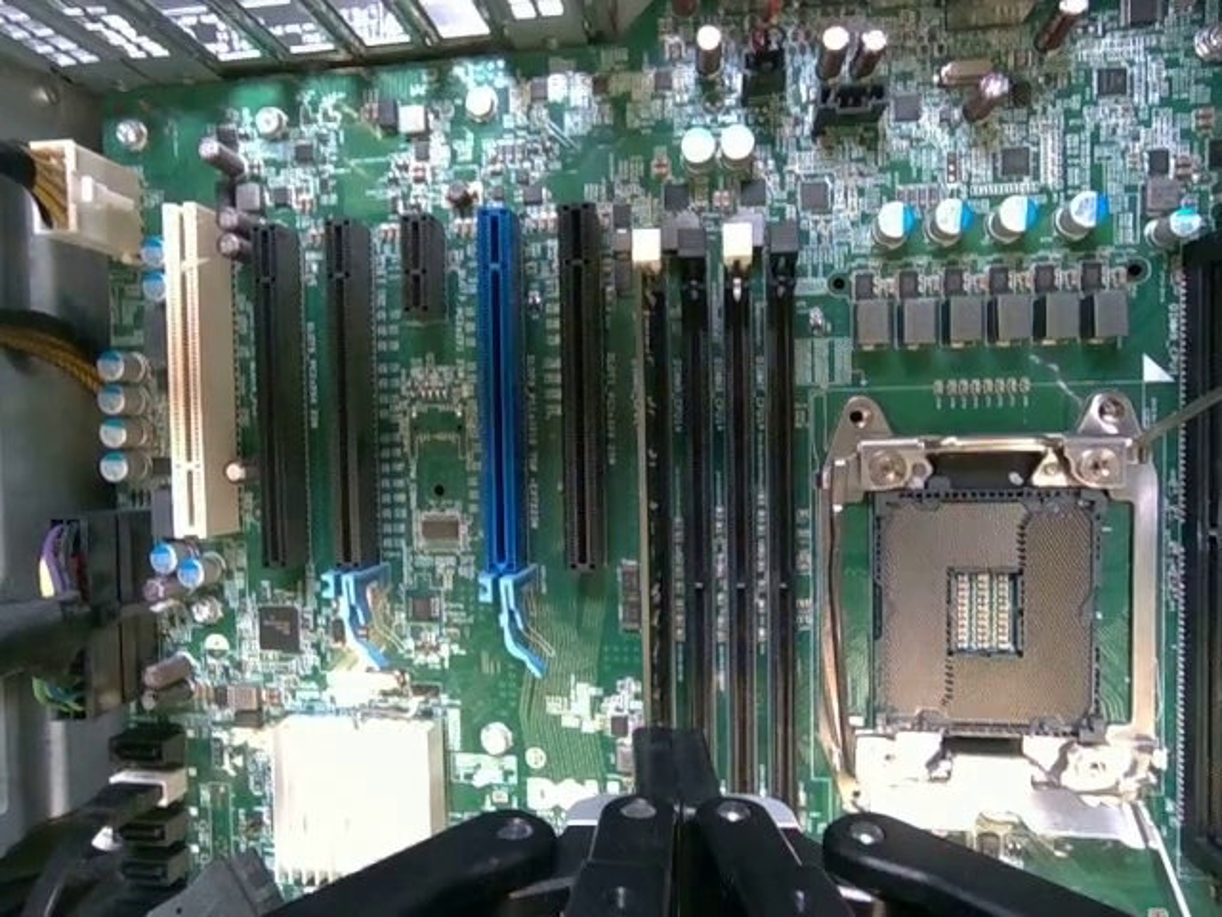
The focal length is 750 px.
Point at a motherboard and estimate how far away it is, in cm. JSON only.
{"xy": [711, 371], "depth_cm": 18.6}
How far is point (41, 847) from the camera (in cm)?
20.1
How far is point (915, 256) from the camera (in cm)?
18.0
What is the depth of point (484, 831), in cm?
9.1
